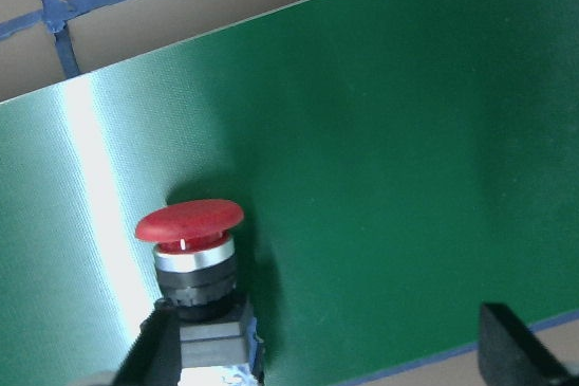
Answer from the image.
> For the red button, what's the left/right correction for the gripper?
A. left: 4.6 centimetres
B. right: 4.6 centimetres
A
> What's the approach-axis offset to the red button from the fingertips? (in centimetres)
1.6 centimetres
